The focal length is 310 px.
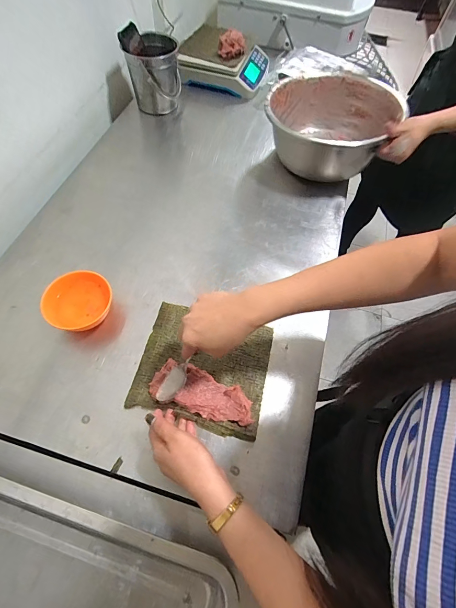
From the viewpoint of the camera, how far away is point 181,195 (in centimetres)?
67.1

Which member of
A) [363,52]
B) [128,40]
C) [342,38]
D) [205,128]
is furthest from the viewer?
[363,52]

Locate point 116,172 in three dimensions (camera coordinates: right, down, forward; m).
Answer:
(-0.249, -0.295, 0.690)

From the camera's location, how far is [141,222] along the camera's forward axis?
0.62 m

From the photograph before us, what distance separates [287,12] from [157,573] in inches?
58.90

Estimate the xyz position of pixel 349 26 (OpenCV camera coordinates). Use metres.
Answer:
(0.400, -0.917, 1.016)

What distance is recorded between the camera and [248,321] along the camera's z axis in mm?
345

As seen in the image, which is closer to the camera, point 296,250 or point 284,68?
point 296,250

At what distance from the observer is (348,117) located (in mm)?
765

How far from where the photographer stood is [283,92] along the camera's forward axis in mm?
714

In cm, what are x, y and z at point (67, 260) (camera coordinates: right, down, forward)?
(-29.5, -8.0, 56.4)

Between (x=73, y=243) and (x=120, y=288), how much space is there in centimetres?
14.4

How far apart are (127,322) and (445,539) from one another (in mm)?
470

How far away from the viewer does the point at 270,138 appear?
30.44 inches

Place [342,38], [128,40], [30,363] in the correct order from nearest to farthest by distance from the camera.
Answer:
1. [30,363]
2. [128,40]
3. [342,38]

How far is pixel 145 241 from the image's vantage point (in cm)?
60.1

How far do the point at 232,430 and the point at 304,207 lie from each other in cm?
48.1

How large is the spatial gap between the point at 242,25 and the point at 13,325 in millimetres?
1303

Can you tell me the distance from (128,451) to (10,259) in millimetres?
419

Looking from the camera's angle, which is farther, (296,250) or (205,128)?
(205,128)

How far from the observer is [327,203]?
67.4 cm

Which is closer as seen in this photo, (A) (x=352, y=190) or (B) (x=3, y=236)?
(B) (x=3, y=236)

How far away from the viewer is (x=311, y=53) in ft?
2.94
